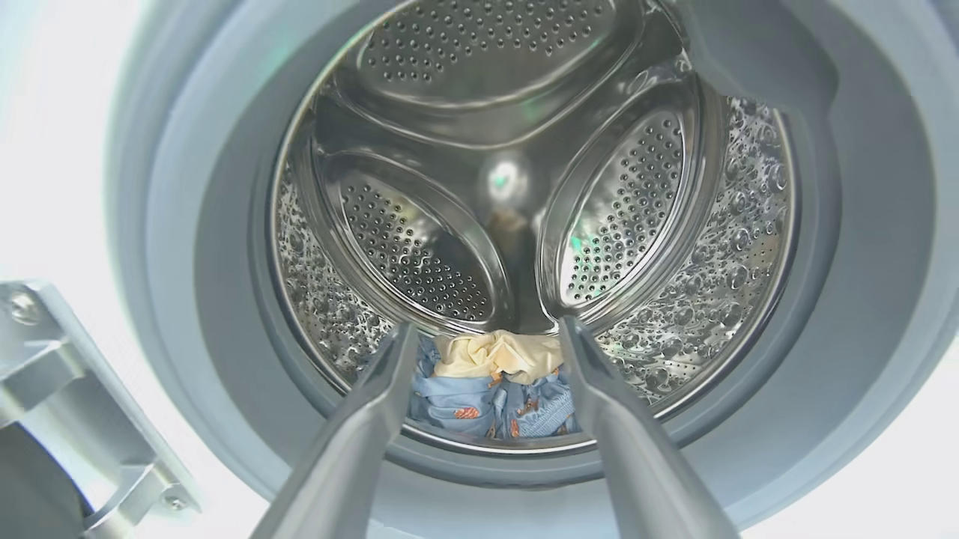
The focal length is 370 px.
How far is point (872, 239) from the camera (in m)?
0.14
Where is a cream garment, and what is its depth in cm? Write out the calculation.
Pixel: (524, 356)
Edge pixels: (496, 378), (500, 330)
Apparent span = √((500 - 496)² + (378 - 330)²) = 48 px
True span ≈ 4.5 cm
Distance from the camera = focal length · true span / apparent span = 370 · 4.5 / 48 = 34.7 cm
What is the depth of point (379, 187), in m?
0.47
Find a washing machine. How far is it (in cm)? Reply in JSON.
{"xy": [650, 118], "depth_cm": 40.9}
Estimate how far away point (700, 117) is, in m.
0.39
